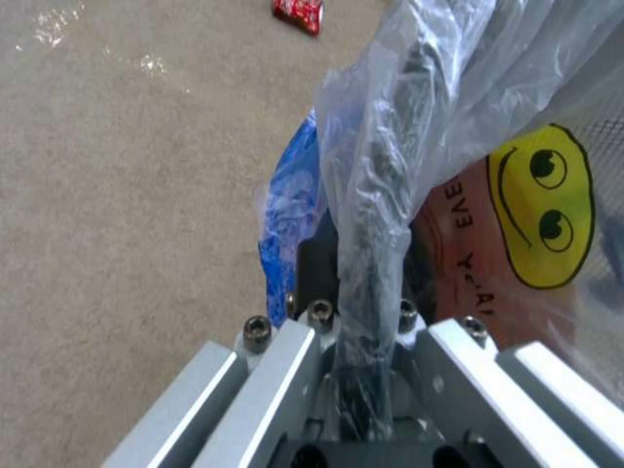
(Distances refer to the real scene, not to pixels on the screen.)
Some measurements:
> How far is pixel <132, 58> from pixel <502, 21>?
610 millimetres
> Camera-to-pixel <502, 21> range?
106 millimetres
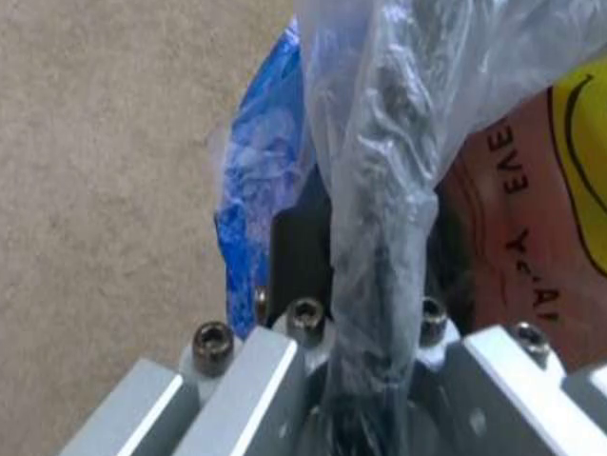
> How far is pixel <56, 173> from pixel <174, 328>?
153 millimetres
> Camera-to-pixel <259, 37> range?
579 millimetres
